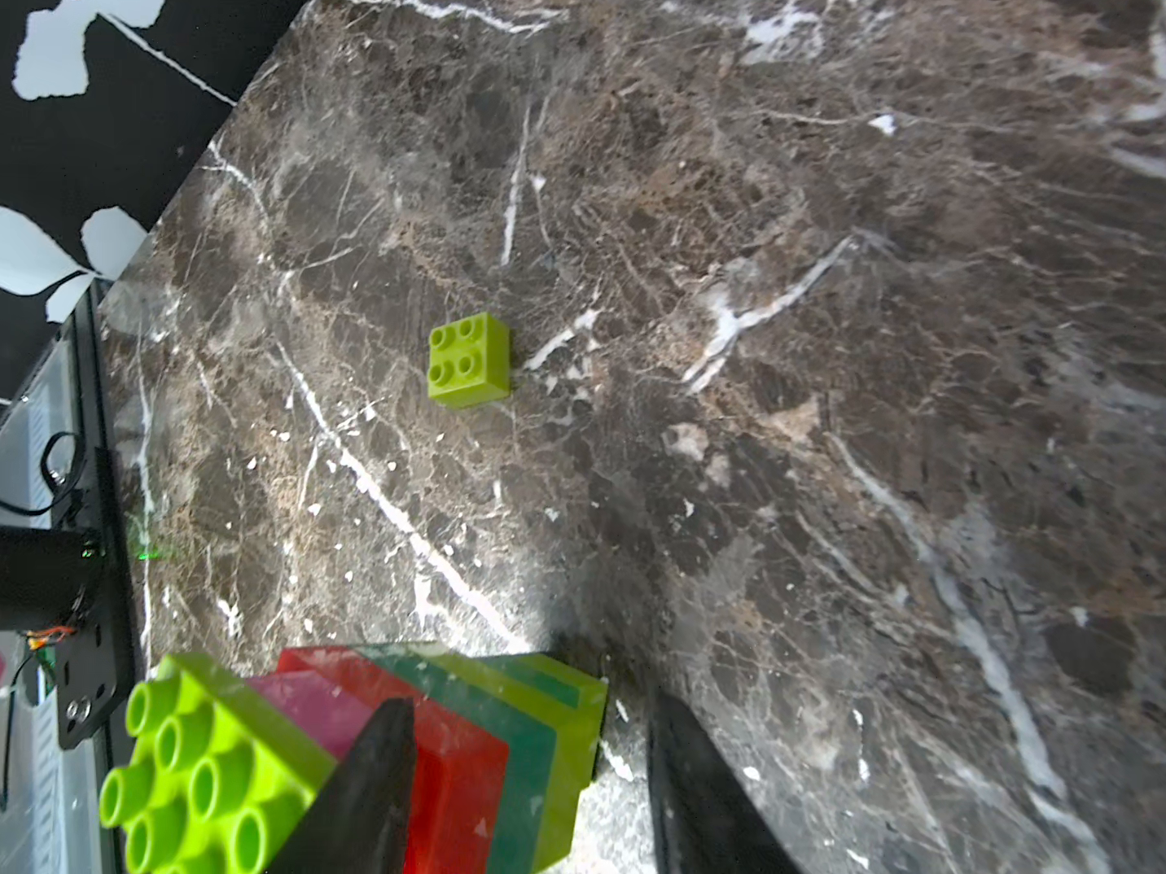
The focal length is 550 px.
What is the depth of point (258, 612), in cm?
29.7
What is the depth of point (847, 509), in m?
0.167
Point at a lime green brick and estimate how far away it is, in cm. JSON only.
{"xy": [468, 345], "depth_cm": 24.0}
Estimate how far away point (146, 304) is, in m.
0.477
